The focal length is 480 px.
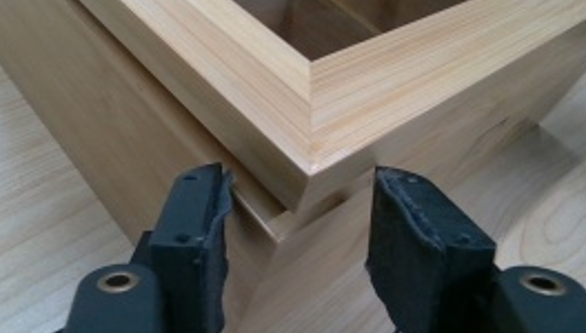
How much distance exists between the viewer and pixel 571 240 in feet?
0.77

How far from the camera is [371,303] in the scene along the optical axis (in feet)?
0.60

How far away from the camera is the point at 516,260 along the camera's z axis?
0.21 meters

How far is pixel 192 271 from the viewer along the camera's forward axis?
70 mm

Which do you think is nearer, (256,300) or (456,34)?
(256,300)

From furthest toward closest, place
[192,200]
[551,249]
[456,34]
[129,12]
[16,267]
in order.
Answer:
[551,249], [16,267], [456,34], [129,12], [192,200]

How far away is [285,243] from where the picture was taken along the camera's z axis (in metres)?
0.09

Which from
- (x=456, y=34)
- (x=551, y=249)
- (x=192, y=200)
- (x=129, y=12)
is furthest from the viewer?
(x=551, y=249)

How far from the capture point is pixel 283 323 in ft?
0.55

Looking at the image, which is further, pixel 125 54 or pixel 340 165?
pixel 125 54

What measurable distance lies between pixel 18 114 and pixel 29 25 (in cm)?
4.9

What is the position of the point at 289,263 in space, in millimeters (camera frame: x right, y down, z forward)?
(-1, 21, 106)

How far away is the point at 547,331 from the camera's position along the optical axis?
0.06 meters

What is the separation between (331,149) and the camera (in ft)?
0.29

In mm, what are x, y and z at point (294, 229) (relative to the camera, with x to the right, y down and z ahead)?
(0, 12, 93)

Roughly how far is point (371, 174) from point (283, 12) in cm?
9.4

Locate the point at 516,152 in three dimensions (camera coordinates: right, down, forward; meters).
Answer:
(0.118, -0.007, 0.268)

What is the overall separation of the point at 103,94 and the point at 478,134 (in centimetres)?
12.6

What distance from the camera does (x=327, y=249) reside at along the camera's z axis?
0.13 meters

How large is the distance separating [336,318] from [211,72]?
11.2 centimetres

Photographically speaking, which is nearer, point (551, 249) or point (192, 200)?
point (192, 200)

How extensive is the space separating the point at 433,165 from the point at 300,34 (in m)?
0.07
